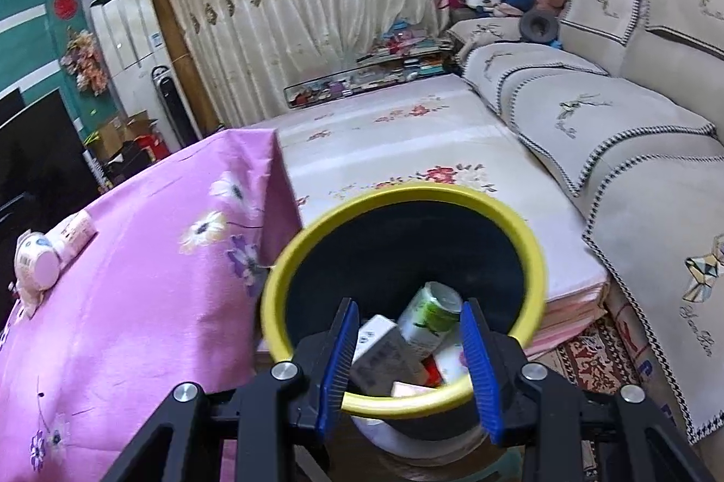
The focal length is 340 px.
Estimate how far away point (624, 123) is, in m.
0.718
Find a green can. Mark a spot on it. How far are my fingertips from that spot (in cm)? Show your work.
Where the fingertips would meet: at (410, 318), depth: about 12.9 cm
Green can: at (431, 315), depth: about 36.3 cm
Forward = object depth - fingertip depth = 36.3 - 12.9 = 23.4 cm
Right of the fingertips: about 2.5 cm
Down from the fingertips: about 6.4 cm
Total distance = sqrt(forward^2 + right^2 + down^2) = sqrt(23.4^2 + 2.5^2 + 6.4^2) = 24.4 cm
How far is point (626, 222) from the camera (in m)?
0.607
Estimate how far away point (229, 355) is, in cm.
20.3
